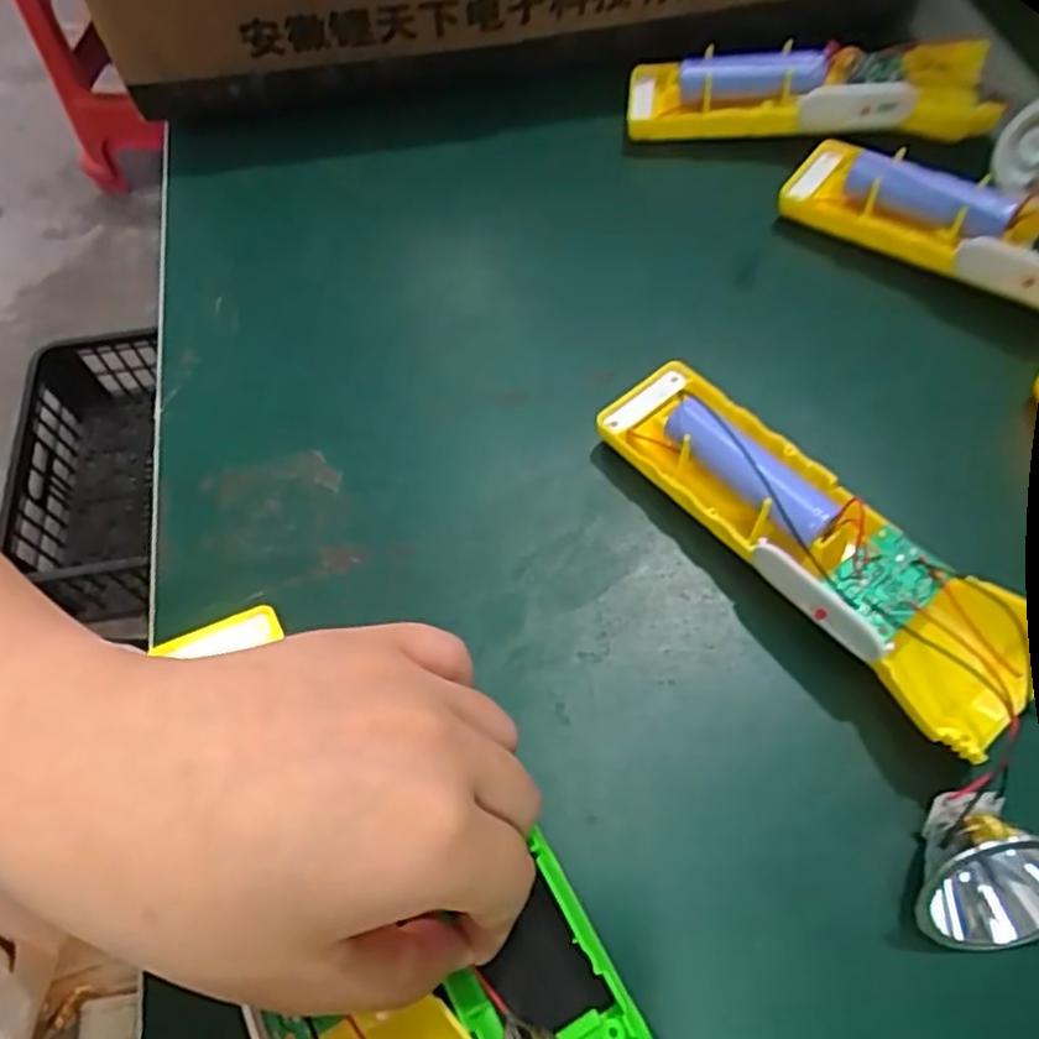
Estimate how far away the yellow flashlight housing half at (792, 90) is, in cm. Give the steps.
Endpoints: (626, 104), (1006, 107)
True size ≈ 17.4 cm
Size in pixels = √((1006 − 626)² + (107 − 104)²) = 380 px
Focal length ≈ 770 px
Distance = focal length × true size ÷ size in pixels = 770 × 17.4 ÷ 380 = 35.3 cm
